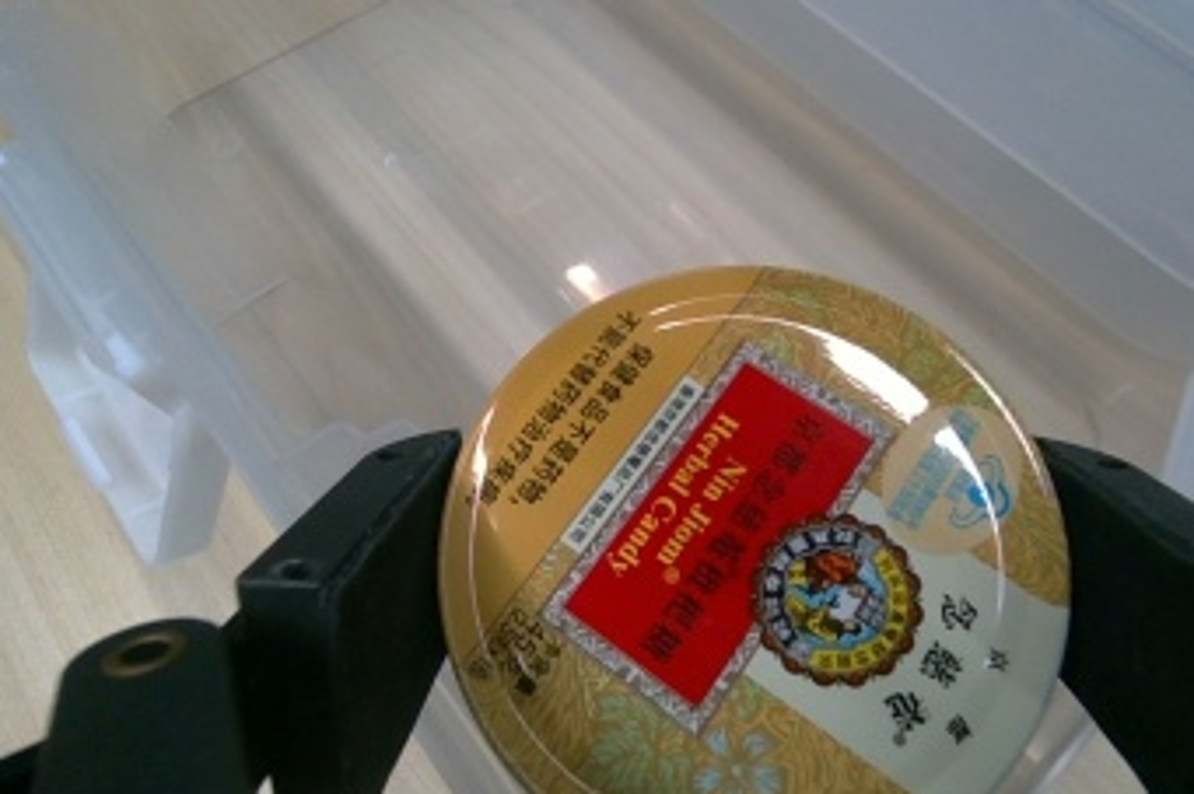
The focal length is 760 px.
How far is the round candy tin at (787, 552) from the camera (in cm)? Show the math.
Actual size ≈ 5.9 cm
Edges: (446, 552), (1066, 552)
Size in pixels = 1066 - 446 = 620 px
Depth = focal length * actual size / size in pixels = 760 * 5.9 / 620 = 7.2 cm
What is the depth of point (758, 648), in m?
0.070
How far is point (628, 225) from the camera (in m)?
0.255
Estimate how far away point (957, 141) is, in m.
0.270
